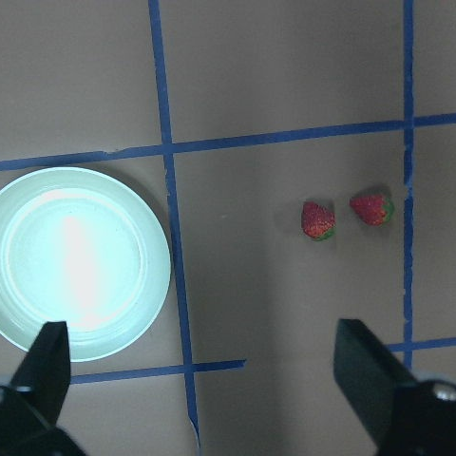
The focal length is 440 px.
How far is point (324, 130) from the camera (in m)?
0.437
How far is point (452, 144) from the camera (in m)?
0.442
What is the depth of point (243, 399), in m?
0.492
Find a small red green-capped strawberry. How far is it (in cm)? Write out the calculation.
Pixel: (316, 218)
Endpoints: (318, 204), (318, 239)
Apparent size = 239 - 204 = 35 px
Actual size ~ 3.5 cm
Depth = focal length * actual size / apparent size = 440 * 3.5 / 35 = 44.0 cm
